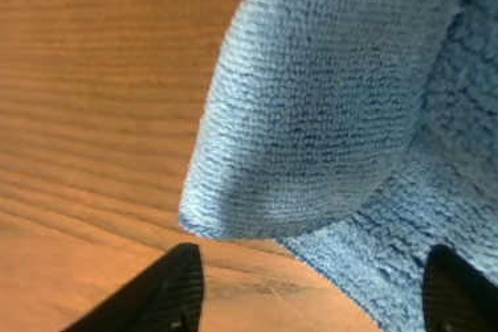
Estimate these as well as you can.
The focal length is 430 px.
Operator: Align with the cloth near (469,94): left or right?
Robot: In this image, the cloth near (469,94) sits on the gripper's right.
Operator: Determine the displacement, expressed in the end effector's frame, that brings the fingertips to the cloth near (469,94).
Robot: In the end effector's own frame, reaching the cloth near (469,94) takes a move of 3.8 cm to the right, 3.3 cm up and 2.0 cm forward.
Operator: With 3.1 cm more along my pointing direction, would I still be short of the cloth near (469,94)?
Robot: No.
